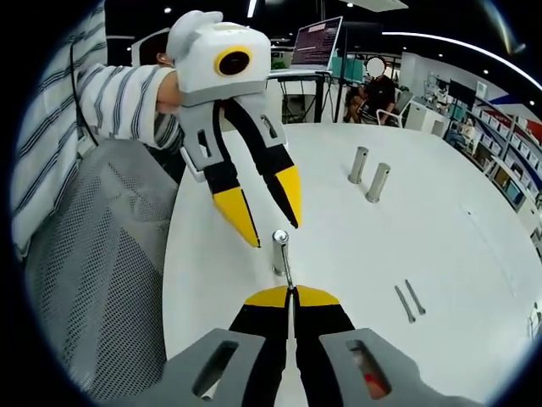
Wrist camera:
Judging by eye, the spot at (166, 281) is 6.5 inches from the camera.
The real-world distance between the short upright metal pin seen at (279, 251) and the spot at (262, 264) is approximately 2.1 inches.
The camera's distance to the spot at (366, 167) comes out to 13.5 inches.
As for the spot at (367, 91) and the short upright metal pin seen at (279, 251), the farther away is the spot at (367, 91).
The spot at (334, 169) appears at a camera distance of 13.1 inches.
In this photo, of the spot at (262, 264) and the spot at (373, 76), the one closer to the camera is the spot at (262, 264).
